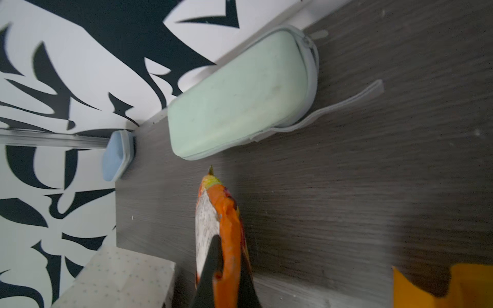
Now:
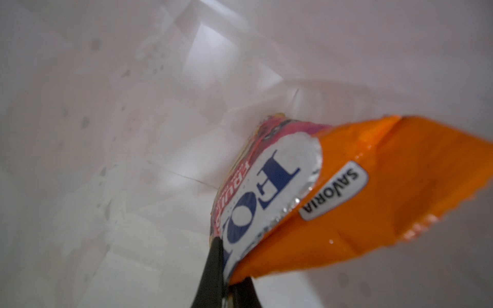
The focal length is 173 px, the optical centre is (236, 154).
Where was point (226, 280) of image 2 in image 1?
on the gripper
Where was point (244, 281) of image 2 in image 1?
on the gripper
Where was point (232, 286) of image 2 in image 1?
on the gripper
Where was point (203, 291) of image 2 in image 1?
on the gripper
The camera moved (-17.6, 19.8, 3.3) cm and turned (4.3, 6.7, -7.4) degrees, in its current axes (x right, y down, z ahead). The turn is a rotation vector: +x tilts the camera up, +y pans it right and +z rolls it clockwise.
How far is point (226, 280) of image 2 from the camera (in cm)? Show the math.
In image 1: it moves with the camera, so can't triangulate
Depth ≈ 6.7 cm
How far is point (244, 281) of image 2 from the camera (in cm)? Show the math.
In image 1: it moves with the camera, so can't triangulate
Depth ≈ 6.7 cm
